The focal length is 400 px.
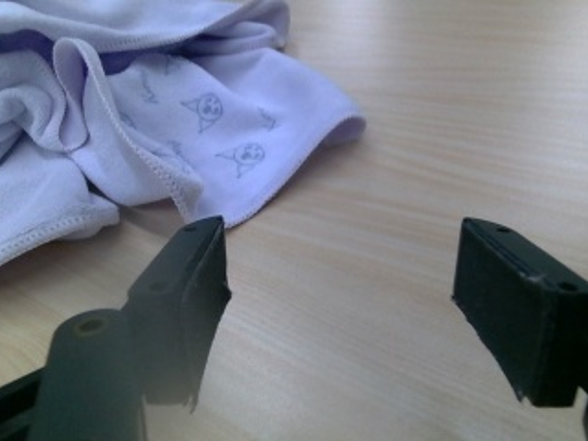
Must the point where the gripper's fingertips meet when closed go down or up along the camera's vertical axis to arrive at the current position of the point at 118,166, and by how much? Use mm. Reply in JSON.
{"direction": "up", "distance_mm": 36}

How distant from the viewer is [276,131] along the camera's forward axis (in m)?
0.248

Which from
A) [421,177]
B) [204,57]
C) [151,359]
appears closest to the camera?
[151,359]

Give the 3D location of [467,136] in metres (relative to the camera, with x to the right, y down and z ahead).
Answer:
(0.099, -0.048, 0.224)

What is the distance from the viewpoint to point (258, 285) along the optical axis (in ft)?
0.617

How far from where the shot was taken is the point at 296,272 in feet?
0.618

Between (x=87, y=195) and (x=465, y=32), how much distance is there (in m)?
0.295

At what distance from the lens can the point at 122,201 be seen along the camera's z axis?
8.89 inches

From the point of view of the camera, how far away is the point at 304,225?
206 millimetres

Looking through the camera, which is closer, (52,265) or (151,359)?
(151,359)

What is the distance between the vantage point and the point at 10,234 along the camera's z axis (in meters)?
0.209

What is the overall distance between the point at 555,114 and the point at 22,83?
312mm

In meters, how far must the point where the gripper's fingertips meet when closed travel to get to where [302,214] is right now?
0.101

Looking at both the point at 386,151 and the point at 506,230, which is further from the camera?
the point at 386,151

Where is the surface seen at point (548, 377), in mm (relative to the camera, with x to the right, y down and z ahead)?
(47, 29, 71)

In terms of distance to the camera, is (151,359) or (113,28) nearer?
(151,359)

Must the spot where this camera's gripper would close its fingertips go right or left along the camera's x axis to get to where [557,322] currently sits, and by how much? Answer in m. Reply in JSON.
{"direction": "right", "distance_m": 0.033}

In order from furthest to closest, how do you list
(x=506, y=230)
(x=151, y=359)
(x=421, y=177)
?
(x=421, y=177) → (x=506, y=230) → (x=151, y=359)

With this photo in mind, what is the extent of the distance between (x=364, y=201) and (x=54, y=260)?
177 millimetres

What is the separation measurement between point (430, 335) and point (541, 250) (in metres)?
0.086

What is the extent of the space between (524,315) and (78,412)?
0.074m

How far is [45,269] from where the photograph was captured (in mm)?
225

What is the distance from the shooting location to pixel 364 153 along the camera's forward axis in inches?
9.15

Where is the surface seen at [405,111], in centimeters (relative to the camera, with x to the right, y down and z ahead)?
(7.1, -6.9, 25.1)

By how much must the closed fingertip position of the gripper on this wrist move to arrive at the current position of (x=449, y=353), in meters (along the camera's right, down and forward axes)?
(0.047, 0.045, 0.039)

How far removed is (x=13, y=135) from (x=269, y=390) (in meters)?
0.228

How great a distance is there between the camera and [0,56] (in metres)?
0.236
